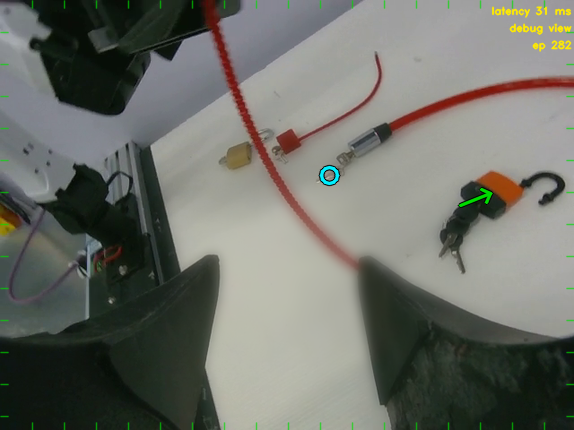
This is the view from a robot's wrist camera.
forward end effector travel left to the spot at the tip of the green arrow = 17.1cm
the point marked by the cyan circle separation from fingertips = 36.2cm
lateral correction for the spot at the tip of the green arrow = Right 20.8cm
